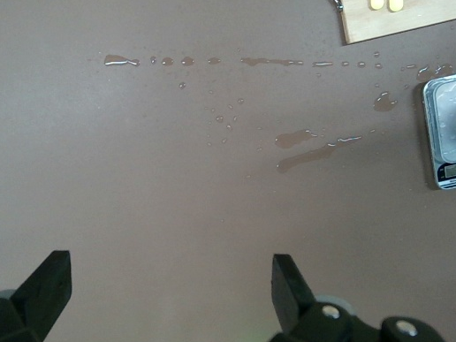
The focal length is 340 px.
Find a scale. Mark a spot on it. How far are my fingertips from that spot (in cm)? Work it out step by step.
Where the fingertips would meet: pixel (172, 272), depth ≈ 16.4 cm
Scale: pixel (449, 95), depth ≈ 58.2 cm
Forward = object depth - fingertip depth = 58.2 - 16.4 = 41.8 cm
Right of the fingertips ≈ 44.9 cm
Down from the fingertips ≈ -14.5 cm
Total distance = √(forward² + right² + down²) = √(41.8² + 44.9² + (-14.5)²) = 63.0 cm
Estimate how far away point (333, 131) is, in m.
0.632
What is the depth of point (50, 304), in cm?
13.1
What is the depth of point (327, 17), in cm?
60.4
